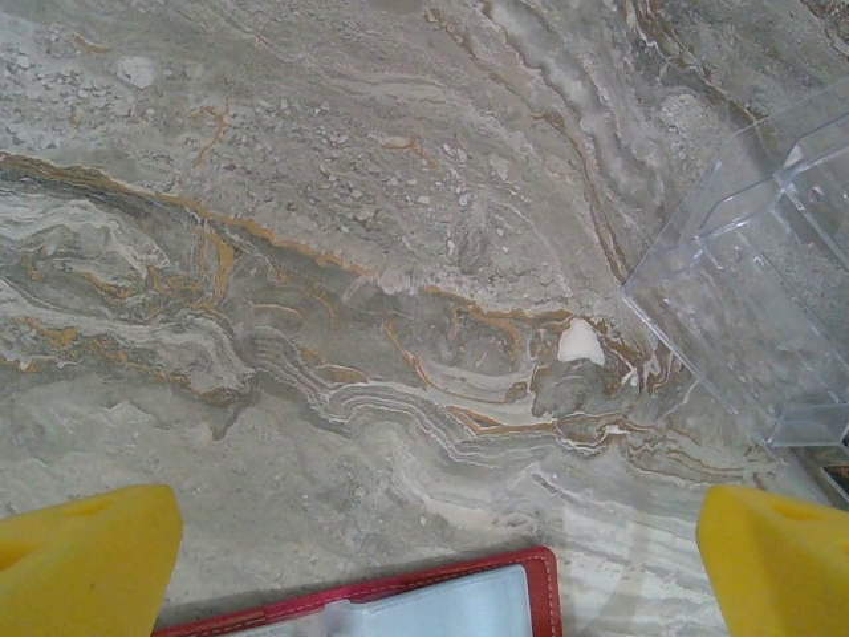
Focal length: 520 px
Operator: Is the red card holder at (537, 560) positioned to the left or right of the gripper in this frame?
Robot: right
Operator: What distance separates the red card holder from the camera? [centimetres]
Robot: 18.7
